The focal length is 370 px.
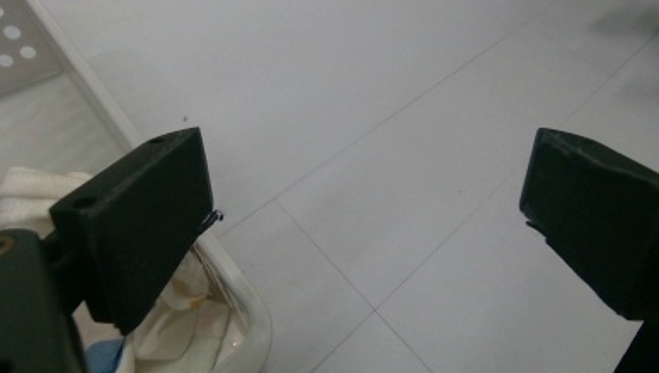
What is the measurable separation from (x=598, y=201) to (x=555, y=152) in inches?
0.56

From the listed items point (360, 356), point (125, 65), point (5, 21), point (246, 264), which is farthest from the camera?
point (125, 65)

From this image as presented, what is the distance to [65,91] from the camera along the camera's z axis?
0.273 meters

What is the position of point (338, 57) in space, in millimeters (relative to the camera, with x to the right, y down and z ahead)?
(7, -109, 310)

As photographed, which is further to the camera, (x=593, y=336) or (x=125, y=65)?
(x=125, y=65)

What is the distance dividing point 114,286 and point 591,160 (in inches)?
3.72

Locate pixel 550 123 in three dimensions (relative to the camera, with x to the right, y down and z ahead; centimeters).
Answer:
(17.4, -5.0, 28.4)

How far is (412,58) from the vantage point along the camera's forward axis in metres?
0.313

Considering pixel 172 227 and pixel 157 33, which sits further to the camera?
pixel 157 33

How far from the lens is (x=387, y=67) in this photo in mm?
306

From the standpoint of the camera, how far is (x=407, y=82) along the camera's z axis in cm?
29.8

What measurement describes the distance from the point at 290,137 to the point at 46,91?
182 millimetres

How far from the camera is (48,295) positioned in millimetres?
52

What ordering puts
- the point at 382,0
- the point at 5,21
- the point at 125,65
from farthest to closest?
the point at 382,0
the point at 125,65
the point at 5,21

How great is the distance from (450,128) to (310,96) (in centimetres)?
10.9

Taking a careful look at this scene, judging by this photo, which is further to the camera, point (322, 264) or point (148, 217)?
point (322, 264)

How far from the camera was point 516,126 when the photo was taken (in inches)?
11.01

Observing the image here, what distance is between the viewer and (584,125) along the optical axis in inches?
11.25

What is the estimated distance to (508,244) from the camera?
23.0 centimetres

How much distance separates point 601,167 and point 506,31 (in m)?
0.329

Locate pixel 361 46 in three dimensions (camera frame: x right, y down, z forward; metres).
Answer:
(0.028, -0.121, 0.318)

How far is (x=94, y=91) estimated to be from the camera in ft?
0.555

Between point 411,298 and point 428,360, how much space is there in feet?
0.106
